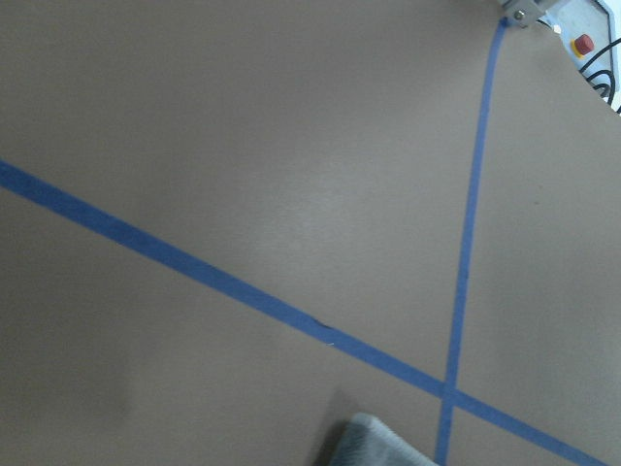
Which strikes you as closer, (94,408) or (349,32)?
(94,408)

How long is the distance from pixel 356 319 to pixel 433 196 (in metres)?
0.114

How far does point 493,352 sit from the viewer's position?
0.306 m

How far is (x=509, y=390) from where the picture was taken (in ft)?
1.002

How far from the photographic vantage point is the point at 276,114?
0.262 m

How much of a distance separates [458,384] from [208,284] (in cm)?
17.2

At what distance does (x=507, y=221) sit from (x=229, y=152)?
23.2 centimetres

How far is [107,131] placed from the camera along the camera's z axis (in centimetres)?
20.8

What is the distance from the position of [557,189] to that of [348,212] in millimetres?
244

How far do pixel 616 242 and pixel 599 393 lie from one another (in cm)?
16.2

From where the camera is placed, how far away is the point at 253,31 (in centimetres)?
26.9

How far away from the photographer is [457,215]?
0.324 m

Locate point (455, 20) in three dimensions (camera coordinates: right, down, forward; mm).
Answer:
(126, -186, 391)

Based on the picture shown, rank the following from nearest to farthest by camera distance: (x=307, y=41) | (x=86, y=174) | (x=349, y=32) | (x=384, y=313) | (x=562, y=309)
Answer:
1. (x=86, y=174)
2. (x=384, y=313)
3. (x=307, y=41)
4. (x=349, y=32)
5. (x=562, y=309)

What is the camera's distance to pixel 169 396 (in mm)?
192

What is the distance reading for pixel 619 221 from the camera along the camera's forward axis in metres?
0.457

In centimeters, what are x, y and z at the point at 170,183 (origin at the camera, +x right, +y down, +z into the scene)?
(-6.7, -2.5, 21.7)

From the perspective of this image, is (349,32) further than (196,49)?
Yes

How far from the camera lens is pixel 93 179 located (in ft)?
0.652

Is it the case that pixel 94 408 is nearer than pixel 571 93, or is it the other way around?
pixel 94 408

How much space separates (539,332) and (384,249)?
0.154 meters

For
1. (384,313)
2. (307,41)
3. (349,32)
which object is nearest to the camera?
(384,313)

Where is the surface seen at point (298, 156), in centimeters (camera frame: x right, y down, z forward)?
(-0.7, -4.6, 26.3)
